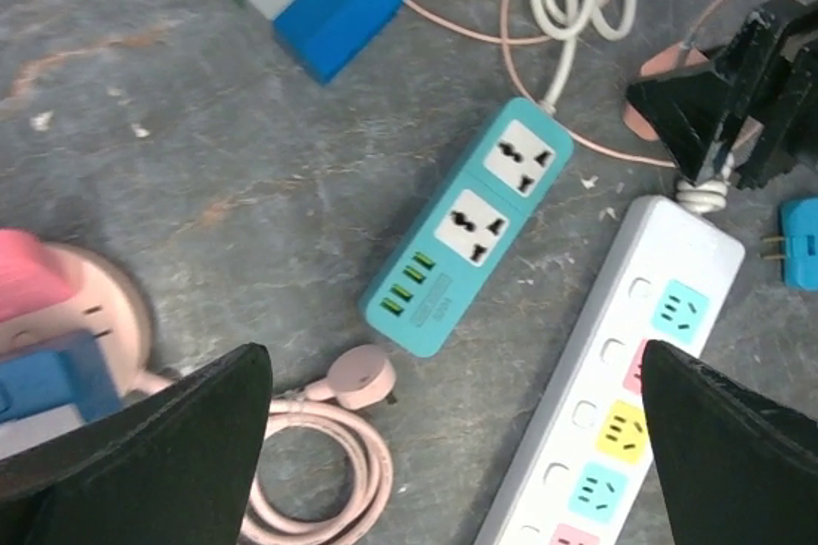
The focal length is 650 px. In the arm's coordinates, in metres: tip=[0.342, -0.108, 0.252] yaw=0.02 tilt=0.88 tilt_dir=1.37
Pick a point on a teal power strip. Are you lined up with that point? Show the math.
Teal power strip: pixel (426, 285)
Spot straight below the gripper: (350, 297)
Offset right in the picture ≈ 0.039 m
Offset up in the picture ≈ 0.008 m
Picture right, in the arm's axes = (cos(yaw), sin(yaw)) = (cos(0.02), sin(0.02)) = (1.000, 0.020)
Picture up, in the arm's axes = (-sin(yaw), cos(yaw)) = (-0.020, 1.000)
Move = offset right × picture right + offset up × picture up = 0.039 × (1.000, 0.020) + 0.008 × (-0.020, 1.000) = (0.039, 0.009) m
Goal = tip + move = (0.342, -0.108) + (0.039, 0.009) = (0.381, -0.099) m
Length of the move = √(0.039² + 0.009²) = 0.040 m
Lined up (within 0.02 m)? 0.040 ≥ 0.02, so no
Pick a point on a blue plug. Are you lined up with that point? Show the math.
Blue plug: pixel (817, 255)
Spot straight below the gripper: (350, 297)
Offset right in the picture ≈ 0.324 m
Offset up in the picture ≈ 0.024 m
Picture right, in the arm's axes = (cos(yaw), sin(yaw)) = (cos(0.02), sin(0.02)) = (1.000, 0.020)
Picture up, in the arm's axes = (-sin(yaw), cos(yaw)) = (-0.020, 1.000)
Move = offset right × picture right + offset up × picture up = 0.324 × (1.000, 0.020) + 0.024 × (-0.020, 1.000) = (0.324, 0.030) m
Goal = tip + move = (0.342, -0.108) + (0.324, 0.030) = (0.666, -0.078) m
Length of the move = √(0.324² + 0.030²) = 0.325 m
Lined up (within 0.02 m)? 0.325 ≥ 0.02, so no
